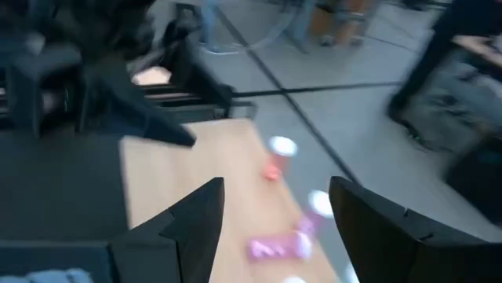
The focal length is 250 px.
Question: I'm curious how wide the pink bottle near 288,246 is. (in centimetres)
Answer: 2.5 centimeters

Question: What's the range from the camera to the white cap near 319,203?
[A] 26.7 centimeters
[B] 53.2 centimeters
Answer: [A]

Question: Figure out the length of the pink bottle near 288,246.
[A] 7.8 centimeters
[B] 16.3 centimeters
Answer: [A]

Question: From this vantage point, how far off is the pink bottle near 288,246?
[A] 80.3 centimeters
[B] 48.3 centimeters
[C] 17.5 centimeters
[D] 29.0 centimeters
Answer: [D]

